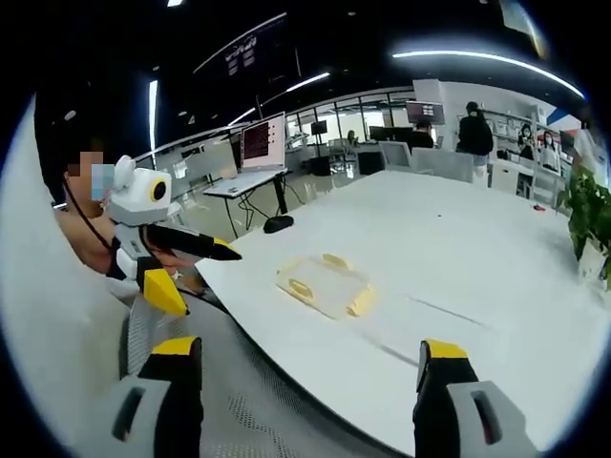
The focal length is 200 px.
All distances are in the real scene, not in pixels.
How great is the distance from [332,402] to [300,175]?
5.36m

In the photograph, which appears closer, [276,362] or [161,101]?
[276,362]

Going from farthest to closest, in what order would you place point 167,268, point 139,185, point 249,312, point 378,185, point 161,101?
point 161,101, point 378,185, point 249,312, point 167,268, point 139,185

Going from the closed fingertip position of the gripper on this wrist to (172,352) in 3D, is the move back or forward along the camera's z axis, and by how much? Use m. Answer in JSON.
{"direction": "back", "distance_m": 0.055}

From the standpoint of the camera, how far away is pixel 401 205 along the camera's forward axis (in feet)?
2.08

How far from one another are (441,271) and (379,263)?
133mm

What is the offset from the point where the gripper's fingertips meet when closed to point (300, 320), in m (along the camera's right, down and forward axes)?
(-0.021, 0.070, 0.181)

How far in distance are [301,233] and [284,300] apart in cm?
25.8

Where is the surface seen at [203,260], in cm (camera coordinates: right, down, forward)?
(-30.4, 5.5, 54.0)

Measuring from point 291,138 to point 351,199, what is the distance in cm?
540.8

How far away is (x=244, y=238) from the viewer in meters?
0.62

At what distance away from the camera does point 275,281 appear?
0.40m

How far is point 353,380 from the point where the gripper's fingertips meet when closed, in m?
0.15

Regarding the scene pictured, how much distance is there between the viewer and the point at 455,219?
1.590 ft

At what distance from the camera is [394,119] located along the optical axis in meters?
4.07

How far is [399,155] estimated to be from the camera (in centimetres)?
178.9

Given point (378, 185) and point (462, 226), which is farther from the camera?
point (378, 185)

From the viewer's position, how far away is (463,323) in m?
0.22

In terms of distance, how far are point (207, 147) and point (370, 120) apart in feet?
15.30

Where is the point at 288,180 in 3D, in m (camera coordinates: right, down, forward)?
(-0.444, -1.551, 4.874)

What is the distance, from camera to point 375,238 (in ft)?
1.58

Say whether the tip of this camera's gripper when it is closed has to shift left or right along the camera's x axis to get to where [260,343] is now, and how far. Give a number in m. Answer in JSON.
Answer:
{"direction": "left", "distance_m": 0.083}

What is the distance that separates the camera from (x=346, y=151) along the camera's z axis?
5000 millimetres

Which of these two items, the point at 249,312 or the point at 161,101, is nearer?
the point at 249,312

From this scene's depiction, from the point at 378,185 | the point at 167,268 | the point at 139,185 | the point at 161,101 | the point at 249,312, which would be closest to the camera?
the point at 139,185

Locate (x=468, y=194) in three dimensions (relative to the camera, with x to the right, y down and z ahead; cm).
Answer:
(70.2, -21.0, 64.7)

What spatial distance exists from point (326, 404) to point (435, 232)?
1.545 feet
